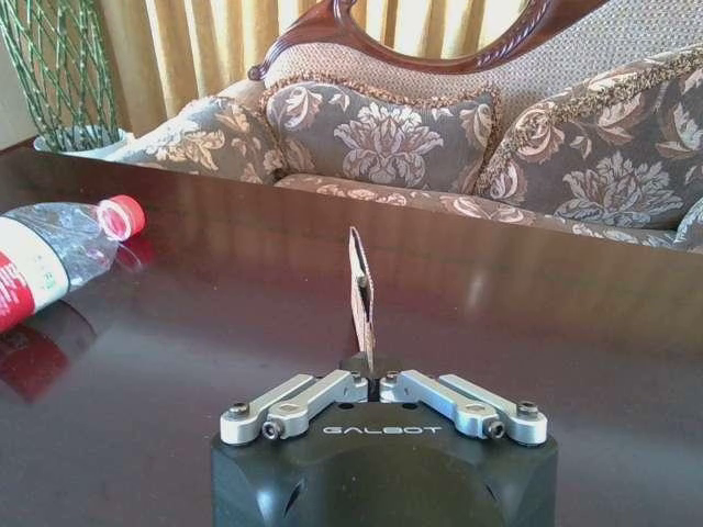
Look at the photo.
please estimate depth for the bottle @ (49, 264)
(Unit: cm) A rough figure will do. 26
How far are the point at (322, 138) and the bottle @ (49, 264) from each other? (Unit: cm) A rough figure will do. 109
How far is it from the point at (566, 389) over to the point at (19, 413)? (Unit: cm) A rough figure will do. 30
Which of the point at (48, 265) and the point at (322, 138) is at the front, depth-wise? point at (48, 265)
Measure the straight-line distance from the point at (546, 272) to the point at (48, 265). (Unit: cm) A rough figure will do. 34
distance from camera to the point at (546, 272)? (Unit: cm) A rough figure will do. 33
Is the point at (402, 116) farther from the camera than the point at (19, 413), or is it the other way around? point at (402, 116)
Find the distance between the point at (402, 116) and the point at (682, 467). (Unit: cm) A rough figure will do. 118
